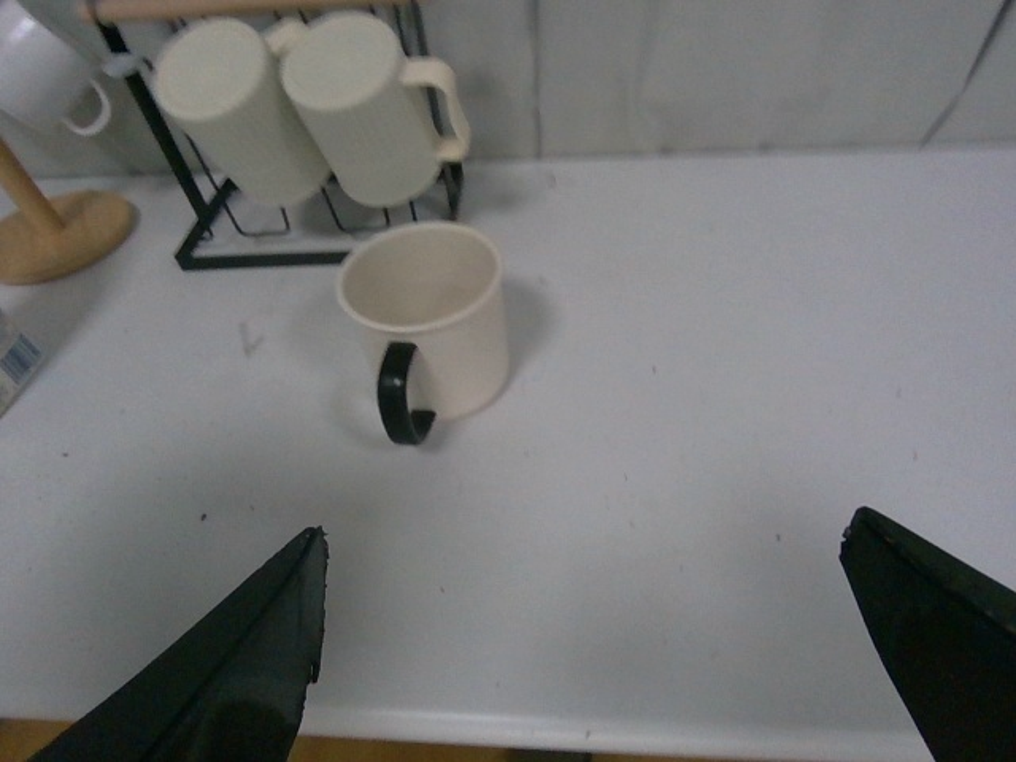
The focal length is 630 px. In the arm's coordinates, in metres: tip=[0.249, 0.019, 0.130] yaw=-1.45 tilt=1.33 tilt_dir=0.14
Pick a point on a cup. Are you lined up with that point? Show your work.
Cup: at (418, 289)
Spot straight below the gripper: below the image
Offset right in the image ≈ -0.077 m
Offset up in the image ≈ 0.279 m
Image right, in the arm's axes = (cos(yaw), sin(yaw)) = (cos(-1.45), sin(-1.45)) = (0.121, -0.993)
Image up, in the arm's axes = (-sin(yaw), cos(yaw)) = (0.993, 0.121)
Move = offset right * image right + offset up * image up = -0.077 * (0.121, -0.993) + 0.279 * (0.993, 0.121) = (0.268, 0.110) m
New position = tip + move = (0.249, 0.019) + (0.268, 0.110) = (0.517, 0.129) m
Length of the move = sqrt(0.268^2 + 0.110^2) = 0.290 m
Lined up (within 0.02 m)? 0.290 >= 0.02, so no
